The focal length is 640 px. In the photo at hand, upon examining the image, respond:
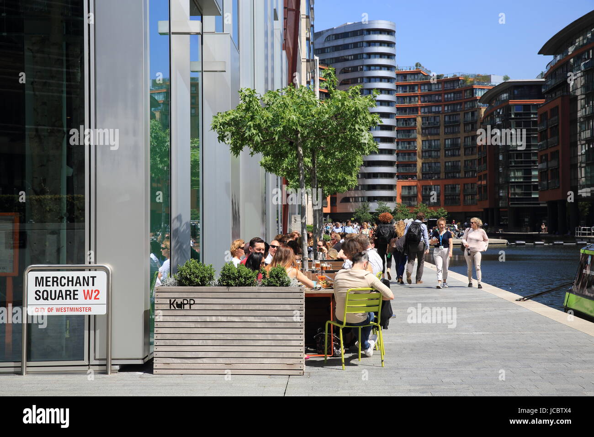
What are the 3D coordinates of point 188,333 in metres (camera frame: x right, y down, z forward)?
(-1.13, 1.19, 6.62)

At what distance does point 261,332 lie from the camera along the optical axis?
6.59 metres

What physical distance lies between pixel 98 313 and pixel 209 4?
5668 millimetres

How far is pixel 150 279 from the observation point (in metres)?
7.12

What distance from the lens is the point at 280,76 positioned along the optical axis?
29703mm

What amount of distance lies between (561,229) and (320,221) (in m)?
61.5

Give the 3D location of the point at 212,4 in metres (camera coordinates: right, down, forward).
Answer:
(-1.36, -3.42, 10.23)

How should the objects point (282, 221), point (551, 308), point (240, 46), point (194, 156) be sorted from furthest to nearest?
point (282, 221), point (240, 46), point (551, 308), point (194, 156)

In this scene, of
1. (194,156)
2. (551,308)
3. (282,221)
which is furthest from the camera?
(282,221)

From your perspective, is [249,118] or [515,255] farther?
[515,255]

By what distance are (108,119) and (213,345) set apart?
2658mm

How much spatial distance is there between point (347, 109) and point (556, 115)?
76.4 m

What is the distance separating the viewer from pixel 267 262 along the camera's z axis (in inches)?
446

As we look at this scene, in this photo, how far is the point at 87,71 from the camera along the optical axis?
693 cm

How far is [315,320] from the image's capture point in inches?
321

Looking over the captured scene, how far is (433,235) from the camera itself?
58.8ft

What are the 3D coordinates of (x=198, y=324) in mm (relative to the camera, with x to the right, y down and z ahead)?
(-1018, 1094, 6613)

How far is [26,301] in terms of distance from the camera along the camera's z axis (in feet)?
21.9

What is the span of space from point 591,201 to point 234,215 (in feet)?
221

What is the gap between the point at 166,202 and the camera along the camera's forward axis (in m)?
8.10

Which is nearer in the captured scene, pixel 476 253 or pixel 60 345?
pixel 60 345

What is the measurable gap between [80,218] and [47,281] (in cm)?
75
